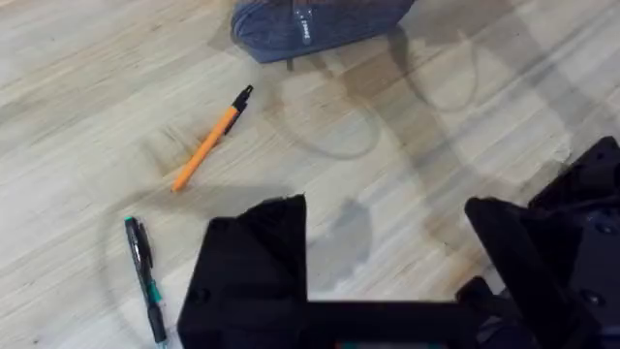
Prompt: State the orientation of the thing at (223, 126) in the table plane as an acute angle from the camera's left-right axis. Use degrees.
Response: 57

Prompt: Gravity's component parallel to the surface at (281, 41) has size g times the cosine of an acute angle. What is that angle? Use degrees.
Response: 19

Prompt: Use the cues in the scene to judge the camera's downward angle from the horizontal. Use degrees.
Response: 73

